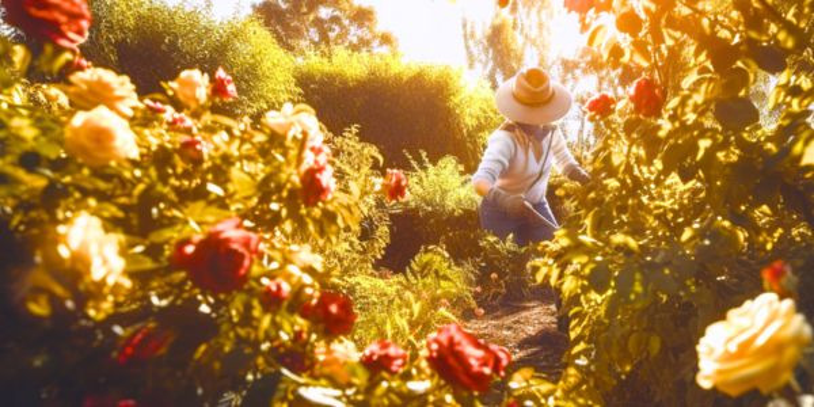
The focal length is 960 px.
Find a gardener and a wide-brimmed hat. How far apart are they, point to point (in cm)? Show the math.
Gardener: at (525, 159), depth ≈ 479.5 cm
Wide-brimmed hat: at (532, 98), depth ≈ 476.2 cm
Gap in the image plane ≈ 30.4 cm
Depth gap = 479.5 − 476.2 = 3.3 cm
Total distance = √(gap in the image plane² + depth gap²) = √(30.4² + 3.3²) = 30.6 cm
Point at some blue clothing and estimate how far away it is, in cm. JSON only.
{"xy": [516, 224], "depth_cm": 484.7}
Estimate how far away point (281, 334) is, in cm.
246.1
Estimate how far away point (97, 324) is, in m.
2.271
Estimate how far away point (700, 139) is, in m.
2.800
